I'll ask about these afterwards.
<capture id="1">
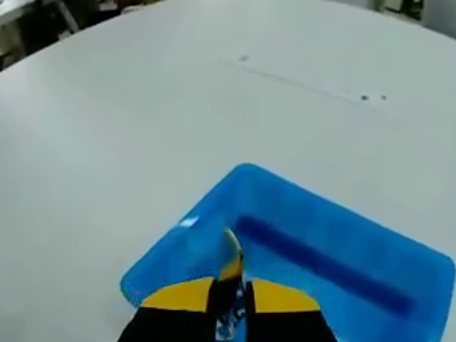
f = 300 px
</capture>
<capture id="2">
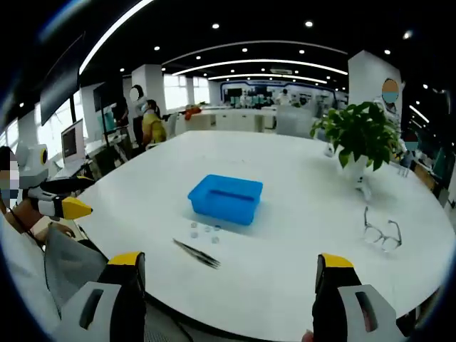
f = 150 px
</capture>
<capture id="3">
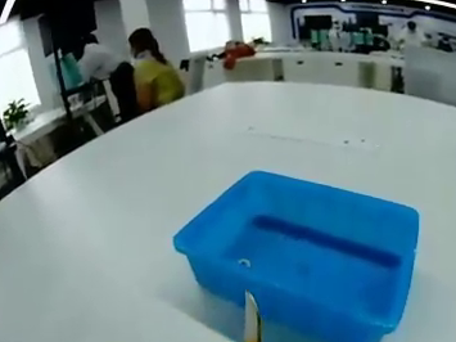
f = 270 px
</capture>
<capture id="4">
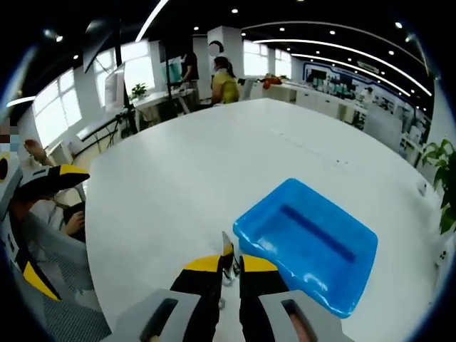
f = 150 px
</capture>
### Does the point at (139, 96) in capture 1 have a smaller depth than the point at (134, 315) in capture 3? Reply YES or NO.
NO

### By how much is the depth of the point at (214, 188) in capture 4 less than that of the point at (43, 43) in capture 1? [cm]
168.2

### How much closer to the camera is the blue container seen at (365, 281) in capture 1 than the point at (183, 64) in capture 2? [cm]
355.6

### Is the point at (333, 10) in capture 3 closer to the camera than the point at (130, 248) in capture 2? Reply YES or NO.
NO

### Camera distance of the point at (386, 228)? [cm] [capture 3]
20.3

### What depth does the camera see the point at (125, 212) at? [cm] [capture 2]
38.0

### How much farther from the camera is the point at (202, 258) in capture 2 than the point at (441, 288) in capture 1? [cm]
13.4

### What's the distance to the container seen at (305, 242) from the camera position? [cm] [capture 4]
18.4

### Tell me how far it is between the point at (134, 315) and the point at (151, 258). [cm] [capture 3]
6.9

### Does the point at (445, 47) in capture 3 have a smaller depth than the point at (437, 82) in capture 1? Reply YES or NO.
NO

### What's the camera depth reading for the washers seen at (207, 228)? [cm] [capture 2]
33.9

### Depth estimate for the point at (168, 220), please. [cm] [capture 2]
36.3

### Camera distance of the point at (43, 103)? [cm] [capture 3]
352.1

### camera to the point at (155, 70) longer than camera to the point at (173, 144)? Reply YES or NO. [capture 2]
YES

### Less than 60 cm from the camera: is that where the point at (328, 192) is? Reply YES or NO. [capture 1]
YES

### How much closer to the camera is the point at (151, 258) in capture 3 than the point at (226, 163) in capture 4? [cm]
7.8

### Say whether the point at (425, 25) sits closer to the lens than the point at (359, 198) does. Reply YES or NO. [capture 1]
NO

